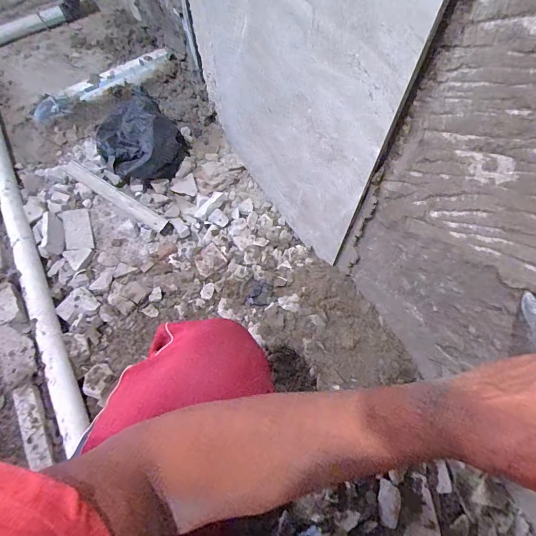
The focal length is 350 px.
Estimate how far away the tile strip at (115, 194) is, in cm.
89.4
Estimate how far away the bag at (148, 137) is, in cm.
91.4
